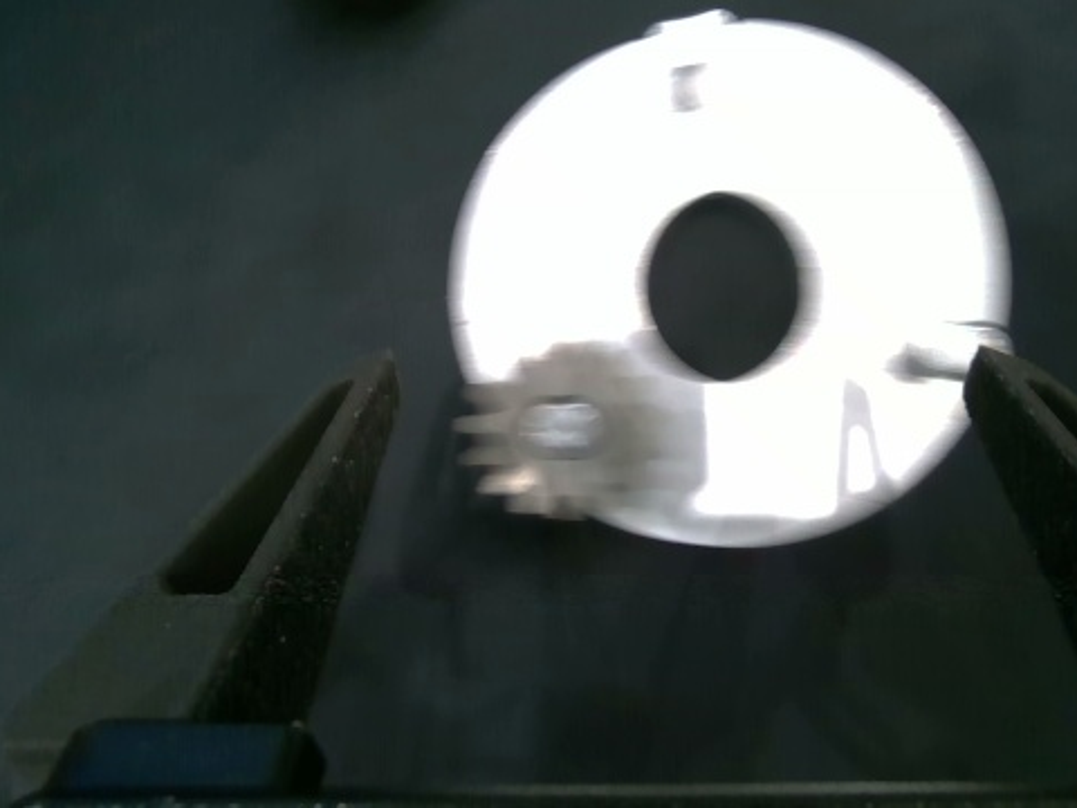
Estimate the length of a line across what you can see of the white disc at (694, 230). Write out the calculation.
True size ≈ 14.3 cm
Opposite edges: (558, 82), (921, 477)
Apparent size = √((921 - 558)² + (477 - 82)²) = 536 px
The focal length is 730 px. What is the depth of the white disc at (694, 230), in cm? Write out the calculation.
Distance = focal length × true size / apparent size = 730 × 14.3 / 536 = 19.5 cm
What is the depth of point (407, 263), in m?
0.198
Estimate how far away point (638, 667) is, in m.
0.201
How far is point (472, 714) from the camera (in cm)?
20.2
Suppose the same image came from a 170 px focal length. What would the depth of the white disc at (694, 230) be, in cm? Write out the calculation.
Distance = focal length × true size / apparent size = 170 × 14.3 / 536 = 4.5 cm
